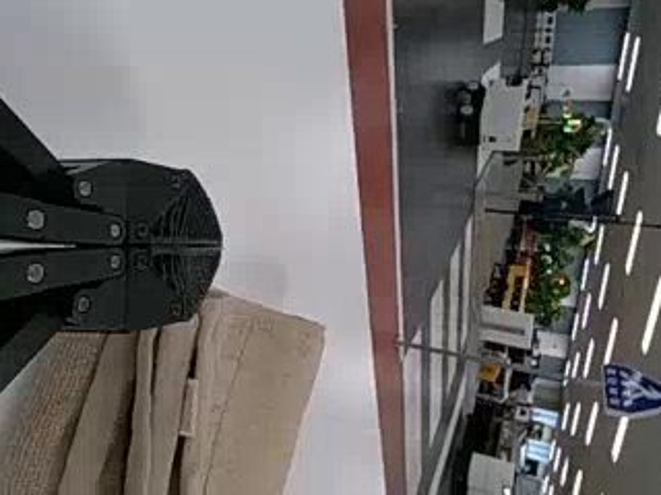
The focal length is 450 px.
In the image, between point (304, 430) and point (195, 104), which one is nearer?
point (195, 104)

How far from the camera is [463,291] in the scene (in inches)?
245.71

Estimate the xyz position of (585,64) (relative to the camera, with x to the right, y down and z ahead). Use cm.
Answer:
(717.2, -515.6, 1188.8)

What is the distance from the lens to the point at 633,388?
2.781m

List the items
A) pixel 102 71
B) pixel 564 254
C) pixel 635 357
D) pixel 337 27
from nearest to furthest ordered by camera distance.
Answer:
pixel 102 71
pixel 337 27
pixel 635 357
pixel 564 254

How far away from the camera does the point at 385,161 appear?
2.969 m

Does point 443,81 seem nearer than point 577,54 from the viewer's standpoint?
Yes

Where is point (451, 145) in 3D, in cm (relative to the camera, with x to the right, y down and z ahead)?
(127.5, -107.7, 460.7)

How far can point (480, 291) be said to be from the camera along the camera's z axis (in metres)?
7.651

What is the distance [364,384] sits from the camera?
0.617 m

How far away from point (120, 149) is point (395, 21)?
2991mm

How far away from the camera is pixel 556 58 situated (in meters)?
12.192

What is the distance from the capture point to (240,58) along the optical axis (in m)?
0.314

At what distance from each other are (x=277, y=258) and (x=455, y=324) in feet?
19.502

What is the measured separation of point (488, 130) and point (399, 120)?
202.5cm

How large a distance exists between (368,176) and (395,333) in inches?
57.81

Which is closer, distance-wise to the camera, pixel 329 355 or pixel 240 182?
pixel 240 182

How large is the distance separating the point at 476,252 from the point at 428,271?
2859 mm

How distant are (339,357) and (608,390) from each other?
3.034 meters

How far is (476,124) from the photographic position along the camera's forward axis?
484.6cm

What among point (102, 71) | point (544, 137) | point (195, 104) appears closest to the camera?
point (102, 71)

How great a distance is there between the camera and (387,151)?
2.975m

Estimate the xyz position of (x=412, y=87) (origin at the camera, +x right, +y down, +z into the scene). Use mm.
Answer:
(607, -1186, 3258)
